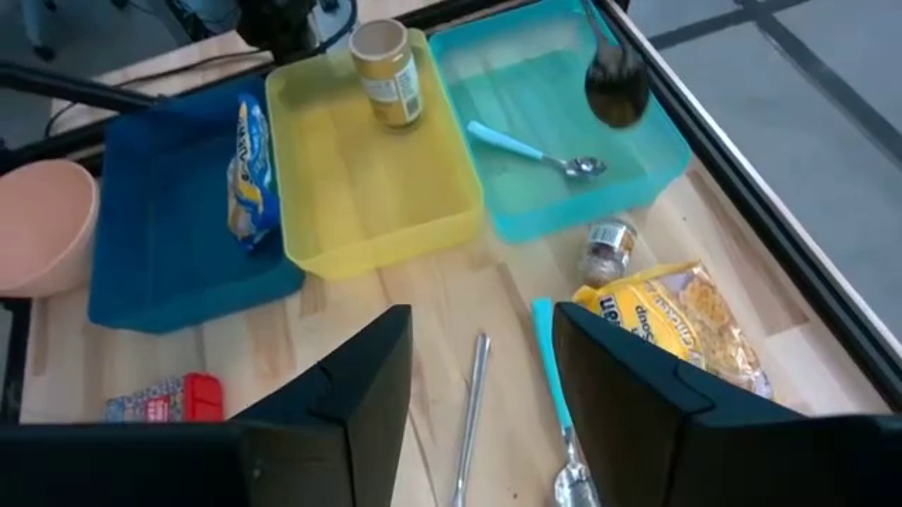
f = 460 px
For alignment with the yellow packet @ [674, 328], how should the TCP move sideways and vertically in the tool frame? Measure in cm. 16.8cm to the right, 13.0cm down
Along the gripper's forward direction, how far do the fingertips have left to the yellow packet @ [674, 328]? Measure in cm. approx. 22.2cm
